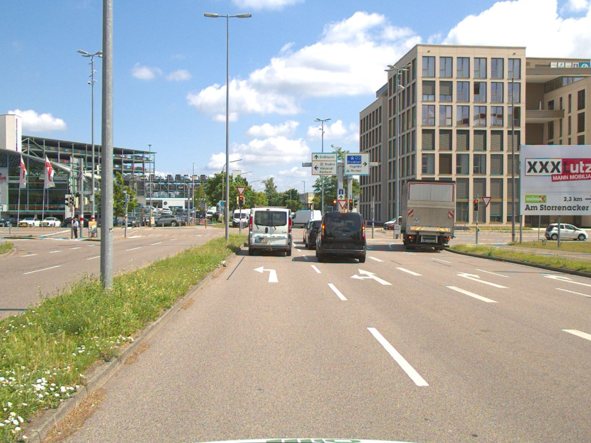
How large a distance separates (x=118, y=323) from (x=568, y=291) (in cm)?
1113

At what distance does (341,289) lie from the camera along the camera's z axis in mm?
13402

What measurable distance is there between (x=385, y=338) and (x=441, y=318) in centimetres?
203

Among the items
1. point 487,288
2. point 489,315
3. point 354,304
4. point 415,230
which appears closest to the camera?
point 489,315

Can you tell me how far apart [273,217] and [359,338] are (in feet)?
57.5

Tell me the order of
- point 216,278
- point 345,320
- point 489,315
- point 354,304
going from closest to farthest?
point 345,320 < point 489,315 < point 354,304 < point 216,278

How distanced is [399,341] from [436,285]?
7506 mm

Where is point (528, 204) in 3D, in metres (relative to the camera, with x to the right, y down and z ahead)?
(14.70, -1.02, 38.07)

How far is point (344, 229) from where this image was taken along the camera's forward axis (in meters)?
22.2

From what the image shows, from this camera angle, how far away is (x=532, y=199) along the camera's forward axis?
3804 cm

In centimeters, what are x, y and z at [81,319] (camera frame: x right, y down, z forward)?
(-249, 108, 687)

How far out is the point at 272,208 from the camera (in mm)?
25158

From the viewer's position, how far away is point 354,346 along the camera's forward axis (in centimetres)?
720

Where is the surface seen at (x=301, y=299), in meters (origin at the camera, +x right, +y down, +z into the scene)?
(0.11, 1.43, 11.48)

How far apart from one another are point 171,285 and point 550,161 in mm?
33287

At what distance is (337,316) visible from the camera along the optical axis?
377 inches

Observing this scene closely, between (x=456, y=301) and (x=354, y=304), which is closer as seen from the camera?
(x=354, y=304)

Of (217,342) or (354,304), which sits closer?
(217,342)

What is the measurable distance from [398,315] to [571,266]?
1300 centimetres

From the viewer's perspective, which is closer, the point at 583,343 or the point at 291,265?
the point at 583,343

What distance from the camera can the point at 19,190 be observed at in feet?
243

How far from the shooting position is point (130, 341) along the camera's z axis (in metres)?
6.54

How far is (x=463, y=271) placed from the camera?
1936 cm
